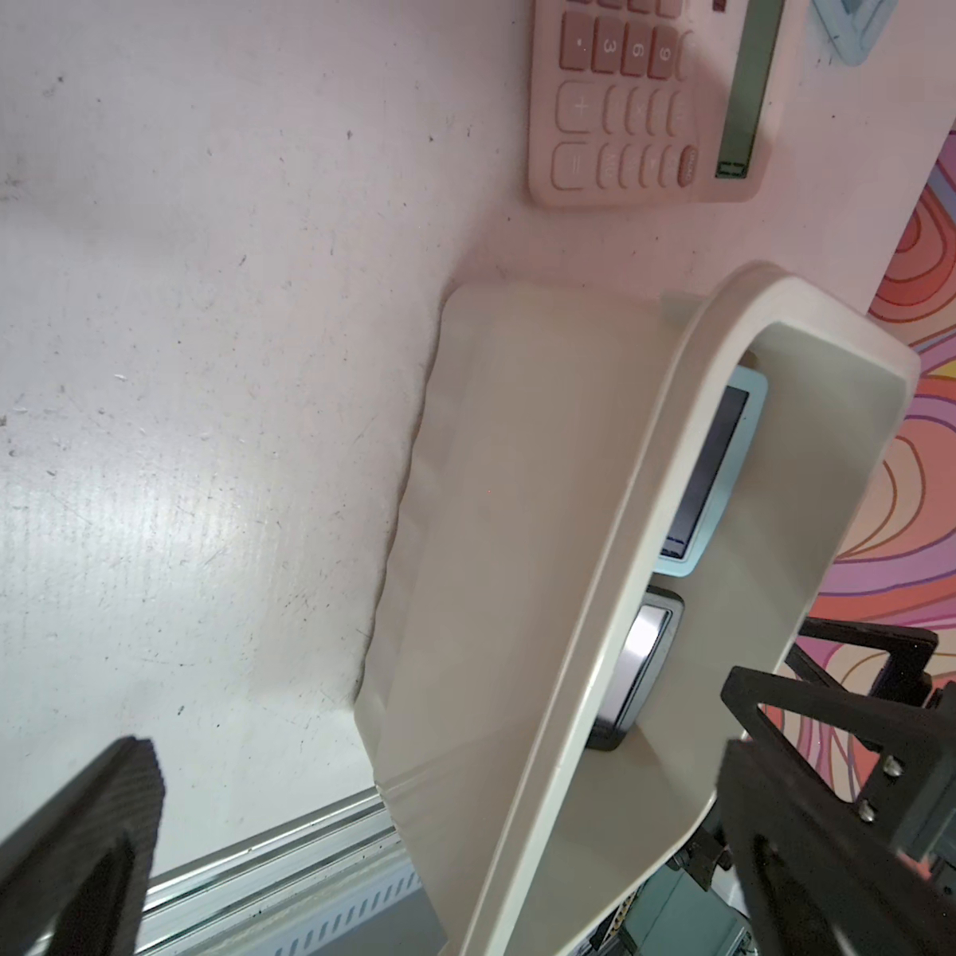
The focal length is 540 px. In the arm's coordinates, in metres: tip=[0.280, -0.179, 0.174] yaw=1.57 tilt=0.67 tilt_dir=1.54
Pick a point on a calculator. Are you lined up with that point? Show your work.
Calculator: pixel (659, 81)
Where the gripper would land if it went straight down: (209, 447)
Error right in the picture: about 0.220 m
Error up in the picture: about 0.121 m
Picture right, in the arm's axes = (cos(yaw), sin(yaw)) = (cos(1.57), sin(1.57)) = (0.001, 1.000)
Picture up, in the arm's axes = (-sin(yaw), cos(yaw)) = (-1.000, 0.001)
Move = error right * picture right + error up * picture up = 0.220 * (0.001, 1.000) + 0.121 * (-1.000, 0.001) = (-0.121, 0.220) m
New position = tip + move = (0.280, -0.179) + (-0.121, 0.220) = (0.159, 0.041) m
Distance to move = sqrt((-0.121)^2 + 0.220^2) = 0.251 m
Lined up (within 0.02 m)? 0.251 >= 0.02, so no
